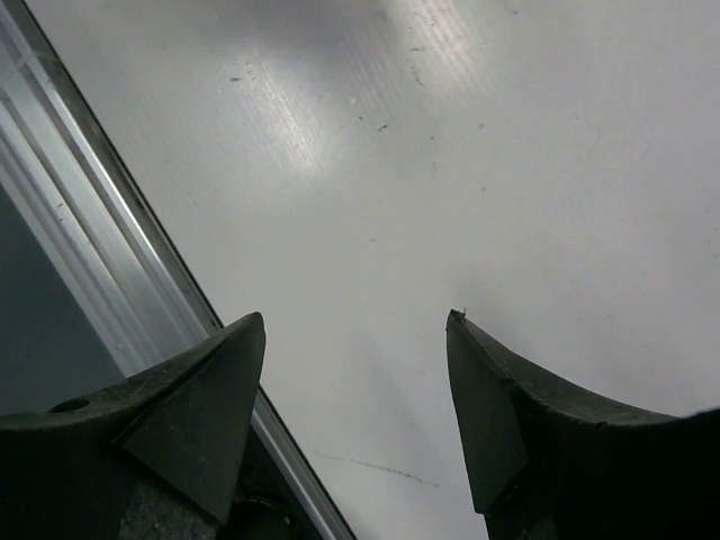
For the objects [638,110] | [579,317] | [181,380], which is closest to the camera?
[181,380]

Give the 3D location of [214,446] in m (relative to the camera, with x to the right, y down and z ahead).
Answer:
(-0.036, 0.042, 0.103)

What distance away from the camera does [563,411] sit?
0.069 meters

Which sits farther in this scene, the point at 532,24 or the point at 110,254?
the point at 110,254

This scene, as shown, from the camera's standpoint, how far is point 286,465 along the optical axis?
352 millimetres

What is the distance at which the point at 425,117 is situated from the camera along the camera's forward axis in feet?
0.934

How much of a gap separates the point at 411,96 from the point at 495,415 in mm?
240

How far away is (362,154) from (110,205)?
202 mm

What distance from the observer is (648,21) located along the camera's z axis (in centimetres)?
25.1

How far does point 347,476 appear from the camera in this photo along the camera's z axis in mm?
350

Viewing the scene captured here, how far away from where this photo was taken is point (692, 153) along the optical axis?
0.259 metres

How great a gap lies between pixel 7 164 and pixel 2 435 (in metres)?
0.405

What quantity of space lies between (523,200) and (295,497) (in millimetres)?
287

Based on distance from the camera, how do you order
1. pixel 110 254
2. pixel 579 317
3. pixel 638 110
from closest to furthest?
1. pixel 638 110
2. pixel 579 317
3. pixel 110 254

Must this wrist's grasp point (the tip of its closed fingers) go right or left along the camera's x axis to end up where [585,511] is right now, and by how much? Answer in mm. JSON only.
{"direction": "right", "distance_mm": 34}

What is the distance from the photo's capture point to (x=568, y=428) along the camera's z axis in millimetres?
57

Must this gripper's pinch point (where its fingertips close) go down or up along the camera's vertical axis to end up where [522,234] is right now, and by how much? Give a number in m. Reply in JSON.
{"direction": "up", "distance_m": 0.040}

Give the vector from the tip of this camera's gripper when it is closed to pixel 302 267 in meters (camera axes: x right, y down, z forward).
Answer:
(-0.043, -0.019, 0.172)

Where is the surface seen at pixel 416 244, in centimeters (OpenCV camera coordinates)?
(3.2, -1.6, 30.2)

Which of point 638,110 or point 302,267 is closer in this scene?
point 638,110

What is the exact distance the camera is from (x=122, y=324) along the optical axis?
1.171ft

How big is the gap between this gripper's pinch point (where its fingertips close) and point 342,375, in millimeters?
194

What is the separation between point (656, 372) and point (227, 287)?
0.305 metres

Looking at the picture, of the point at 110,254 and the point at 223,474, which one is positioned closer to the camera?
the point at 223,474

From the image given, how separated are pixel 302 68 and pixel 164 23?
10.6cm

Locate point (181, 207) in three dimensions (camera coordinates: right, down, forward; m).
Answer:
(-0.141, -0.045, 0.331)

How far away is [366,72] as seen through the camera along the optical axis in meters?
0.286
